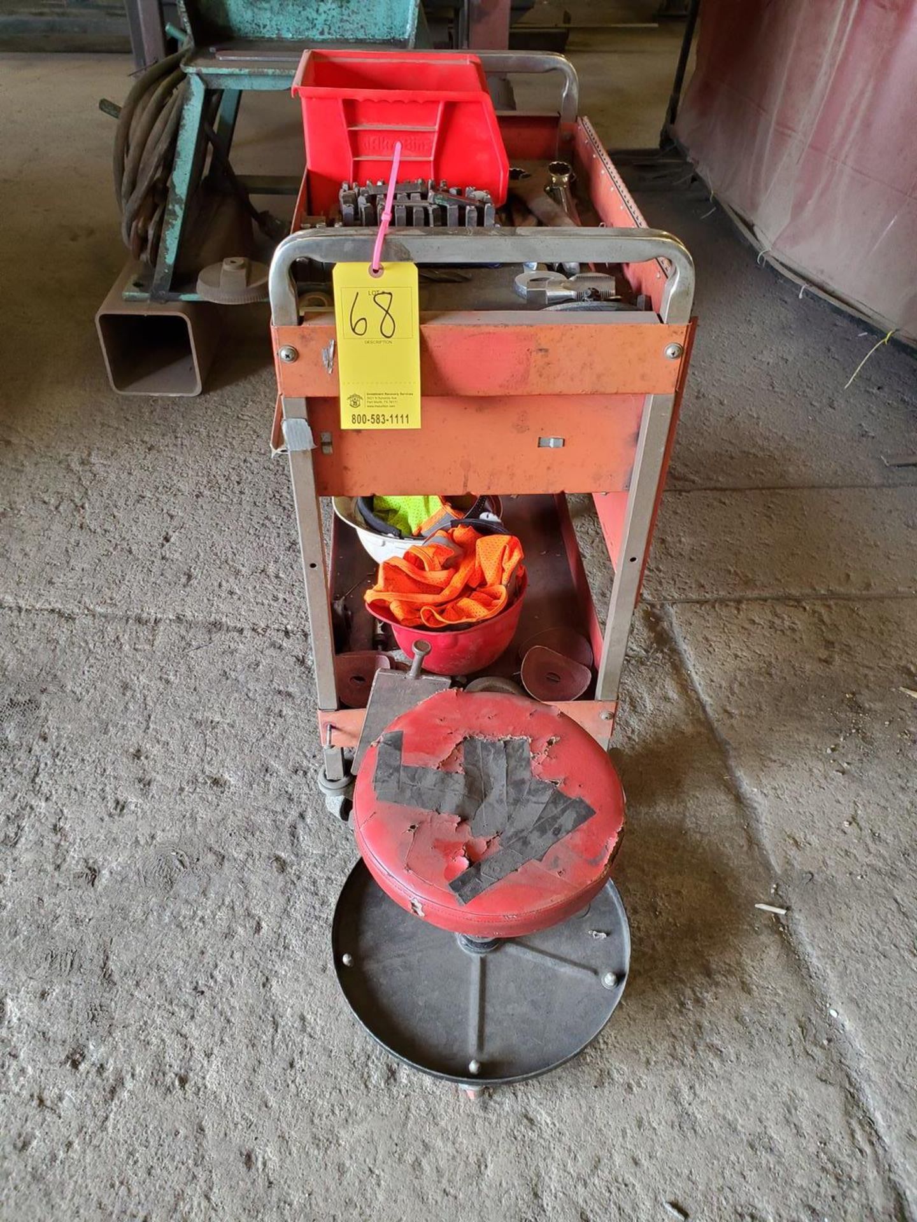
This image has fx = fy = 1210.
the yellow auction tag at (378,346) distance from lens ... 116 centimetres
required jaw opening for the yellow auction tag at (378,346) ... 8 centimetres
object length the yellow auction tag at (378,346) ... 16 centimetres
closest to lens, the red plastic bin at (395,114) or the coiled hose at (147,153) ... the red plastic bin
